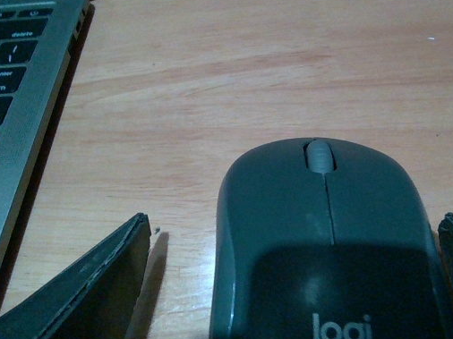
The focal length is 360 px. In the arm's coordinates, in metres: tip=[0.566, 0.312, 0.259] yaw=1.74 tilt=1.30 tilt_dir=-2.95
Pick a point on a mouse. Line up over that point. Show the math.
Mouse: at (330, 250)
Going straight down, the gripper lands at: (290, 228)
Gap right in the image ≈ 0.009 m
Gap up in the image ≈ -0.013 m
Image right, in the arm's axes = (cos(yaw), sin(yaw)) = (cos(1.74), sin(1.74)) = (-0.168, 0.986)
Image up, in the arm's axes = (-sin(yaw), cos(yaw)) = (-0.986, -0.168)
Move = gap right × image right + gap up × image up = 0.009 × (-0.168, 0.986) + (-0.013) × (-0.986, -0.168) = (0.011, 0.011) m
Goal = tip + move = (0.566, 0.312) + (0.011, 0.011) = (0.577, 0.323) m
Length of the move = √(0.011² + 0.011²) = 0.016 m
Lined up before the move (within 0.02 m)? 0.016 < 0.02, so yes
